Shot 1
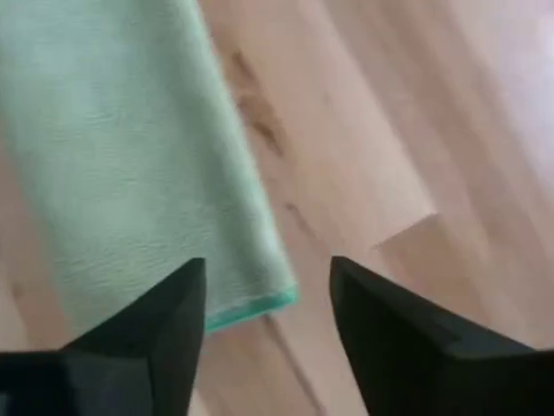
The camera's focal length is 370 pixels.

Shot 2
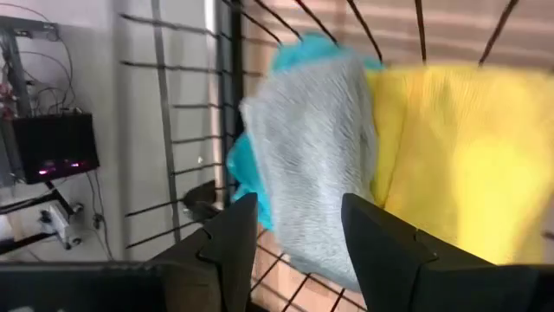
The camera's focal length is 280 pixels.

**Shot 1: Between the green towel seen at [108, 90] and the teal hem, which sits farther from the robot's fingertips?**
The green towel

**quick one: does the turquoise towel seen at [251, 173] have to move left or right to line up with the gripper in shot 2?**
Right

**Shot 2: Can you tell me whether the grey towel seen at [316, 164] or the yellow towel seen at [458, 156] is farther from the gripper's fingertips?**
The yellow towel

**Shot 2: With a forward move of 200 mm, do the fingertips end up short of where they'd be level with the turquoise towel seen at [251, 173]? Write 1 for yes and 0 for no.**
0

